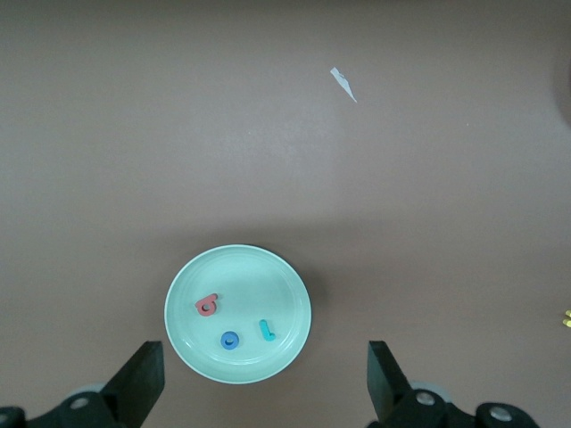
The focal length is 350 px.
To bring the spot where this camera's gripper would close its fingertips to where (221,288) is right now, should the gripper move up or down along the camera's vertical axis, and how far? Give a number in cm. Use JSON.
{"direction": "down", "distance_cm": 3.7}

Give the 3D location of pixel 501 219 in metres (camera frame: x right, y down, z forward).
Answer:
(0.308, 0.003, 0.495)

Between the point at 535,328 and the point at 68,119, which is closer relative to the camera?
the point at 68,119

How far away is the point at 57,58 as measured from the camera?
44.5 centimetres

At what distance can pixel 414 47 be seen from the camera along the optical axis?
1.519 ft

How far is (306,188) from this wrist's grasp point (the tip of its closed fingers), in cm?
33.3

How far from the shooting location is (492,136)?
1.578 feet

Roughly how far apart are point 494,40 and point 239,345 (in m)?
0.551

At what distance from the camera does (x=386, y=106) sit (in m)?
0.471

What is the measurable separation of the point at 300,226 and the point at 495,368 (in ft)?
1.218

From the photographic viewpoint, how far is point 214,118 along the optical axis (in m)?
0.463

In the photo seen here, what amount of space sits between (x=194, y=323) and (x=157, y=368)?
14.16 inches

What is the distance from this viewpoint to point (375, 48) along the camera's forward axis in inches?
18.16

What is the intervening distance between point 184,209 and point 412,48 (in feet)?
1.245

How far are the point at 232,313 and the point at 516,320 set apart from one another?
42.1cm

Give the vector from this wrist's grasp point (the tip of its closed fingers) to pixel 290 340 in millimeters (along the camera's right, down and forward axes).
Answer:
(13, 111, 324)

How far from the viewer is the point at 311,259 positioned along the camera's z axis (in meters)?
0.490

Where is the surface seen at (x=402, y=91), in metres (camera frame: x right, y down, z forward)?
(0.156, -0.172, 0.469)

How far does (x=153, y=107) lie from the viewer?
45.7cm

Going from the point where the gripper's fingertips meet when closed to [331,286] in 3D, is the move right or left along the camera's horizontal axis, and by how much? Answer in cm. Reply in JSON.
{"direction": "right", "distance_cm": 7.2}

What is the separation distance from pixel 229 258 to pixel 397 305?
0.826 ft

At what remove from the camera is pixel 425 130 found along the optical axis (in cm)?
47.6

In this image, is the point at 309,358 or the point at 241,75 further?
the point at 309,358

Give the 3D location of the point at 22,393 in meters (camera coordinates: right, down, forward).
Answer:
(-0.381, 0.253, 0.494)

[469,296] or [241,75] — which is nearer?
[241,75]
